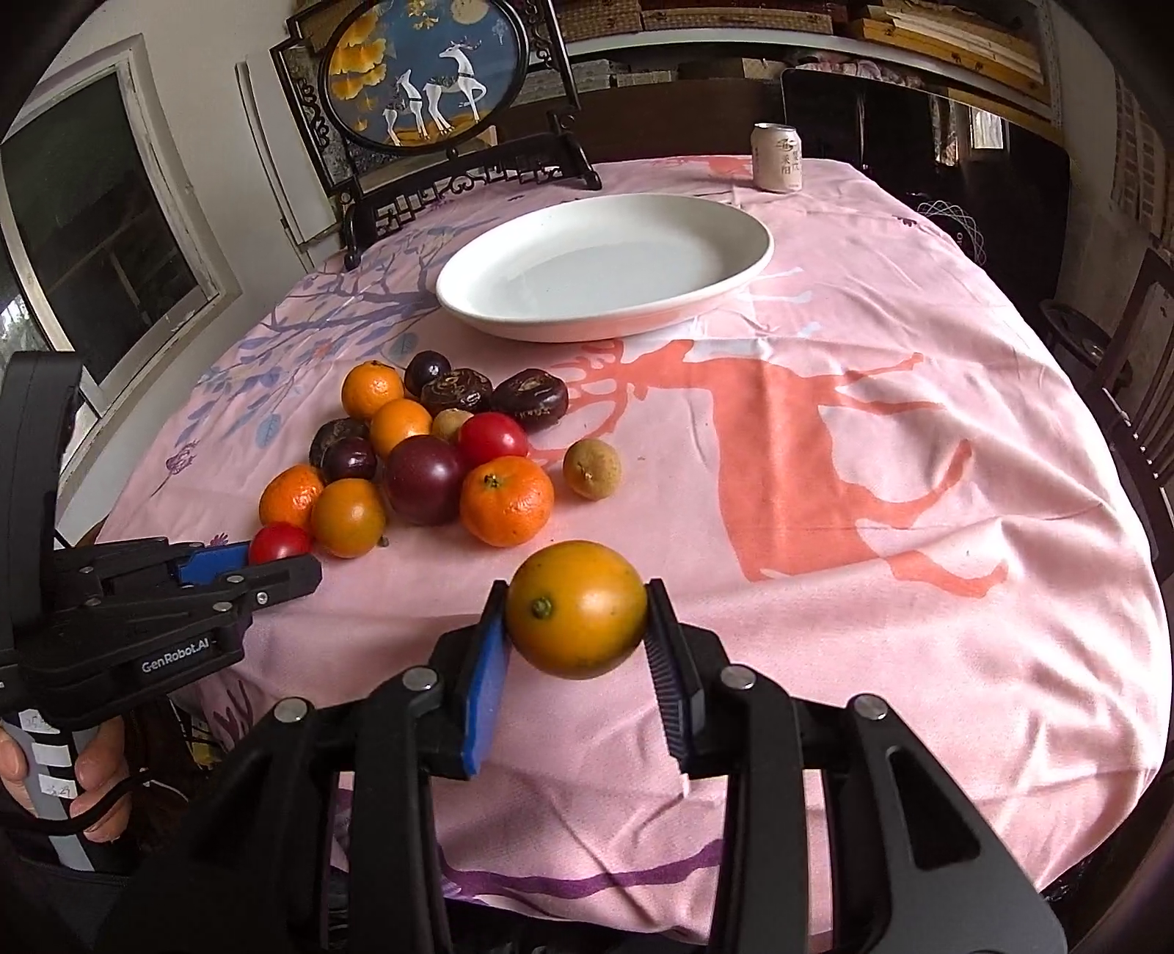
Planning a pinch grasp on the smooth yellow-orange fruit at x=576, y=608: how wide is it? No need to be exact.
About 3cm, judging by the image.

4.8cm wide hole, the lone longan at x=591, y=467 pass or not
yes

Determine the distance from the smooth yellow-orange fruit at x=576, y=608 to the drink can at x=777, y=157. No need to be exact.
57cm or so.

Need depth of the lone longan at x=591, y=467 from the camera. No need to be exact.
The lone longan at x=591, y=467 sits about 18cm away.

